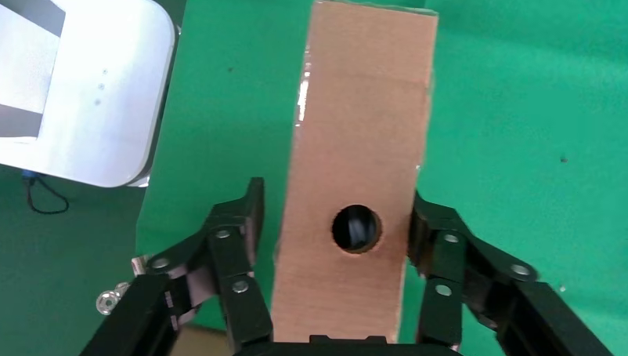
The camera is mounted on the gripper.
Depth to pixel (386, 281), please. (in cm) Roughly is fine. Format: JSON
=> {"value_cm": 14}
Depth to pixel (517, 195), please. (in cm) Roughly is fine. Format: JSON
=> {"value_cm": 36}
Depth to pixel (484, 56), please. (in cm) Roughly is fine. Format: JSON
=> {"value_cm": 37}
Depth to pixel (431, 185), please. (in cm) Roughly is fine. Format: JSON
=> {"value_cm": 37}
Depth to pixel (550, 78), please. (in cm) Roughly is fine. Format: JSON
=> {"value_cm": 36}
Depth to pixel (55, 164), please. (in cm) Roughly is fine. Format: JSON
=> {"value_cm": 69}
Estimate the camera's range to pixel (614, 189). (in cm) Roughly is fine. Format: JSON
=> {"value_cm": 35}
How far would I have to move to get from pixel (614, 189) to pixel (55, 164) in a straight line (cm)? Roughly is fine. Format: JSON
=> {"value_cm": 91}
